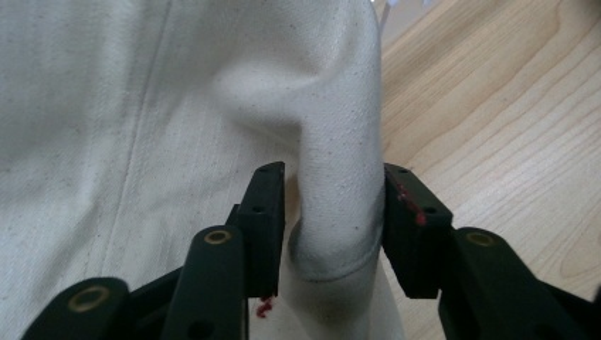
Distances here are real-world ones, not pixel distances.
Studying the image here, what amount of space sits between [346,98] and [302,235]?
34 millimetres

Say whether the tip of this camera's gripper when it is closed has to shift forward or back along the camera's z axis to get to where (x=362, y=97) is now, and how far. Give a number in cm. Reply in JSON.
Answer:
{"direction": "back", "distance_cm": 3.8}

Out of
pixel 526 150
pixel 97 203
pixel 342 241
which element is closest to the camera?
pixel 342 241

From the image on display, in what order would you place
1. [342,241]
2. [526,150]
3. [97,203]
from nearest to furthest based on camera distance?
[342,241] < [97,203] < [526,150]

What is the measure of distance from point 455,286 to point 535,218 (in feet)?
0.550

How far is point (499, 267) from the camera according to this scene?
0.195ft

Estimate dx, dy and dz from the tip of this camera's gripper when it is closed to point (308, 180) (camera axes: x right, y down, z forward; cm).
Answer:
(-0.8, -0.5, -3.9)

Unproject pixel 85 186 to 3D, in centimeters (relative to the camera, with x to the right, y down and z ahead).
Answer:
(-7.1, 0.5, 10.0)

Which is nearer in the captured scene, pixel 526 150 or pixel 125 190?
pixel 125 190

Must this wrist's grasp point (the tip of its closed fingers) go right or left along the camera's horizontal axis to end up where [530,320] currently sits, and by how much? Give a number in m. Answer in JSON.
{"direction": "right", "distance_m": 0.026}

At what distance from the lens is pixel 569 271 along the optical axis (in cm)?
18.7

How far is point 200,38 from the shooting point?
8.6 centimetres

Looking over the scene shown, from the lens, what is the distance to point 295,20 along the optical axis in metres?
0.077

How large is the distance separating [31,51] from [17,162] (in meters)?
0.034

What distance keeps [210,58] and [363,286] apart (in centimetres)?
7.6

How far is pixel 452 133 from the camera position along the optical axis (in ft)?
0.633

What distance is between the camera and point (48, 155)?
0.305 feet

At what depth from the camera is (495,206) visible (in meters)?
0.191

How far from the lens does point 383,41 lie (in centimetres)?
19.5

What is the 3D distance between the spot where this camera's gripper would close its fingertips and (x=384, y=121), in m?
0.101

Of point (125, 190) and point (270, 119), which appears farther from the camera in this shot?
point (125, 190)

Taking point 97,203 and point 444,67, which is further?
point 444,67

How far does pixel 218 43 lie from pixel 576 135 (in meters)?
0.219

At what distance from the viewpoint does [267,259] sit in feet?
0.243

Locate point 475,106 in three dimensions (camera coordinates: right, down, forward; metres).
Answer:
(0.110, -0.040, 0.193)

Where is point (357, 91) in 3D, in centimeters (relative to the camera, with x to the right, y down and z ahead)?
(1.4, -1.9, 7.5)

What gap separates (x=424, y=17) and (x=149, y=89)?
0.578ft
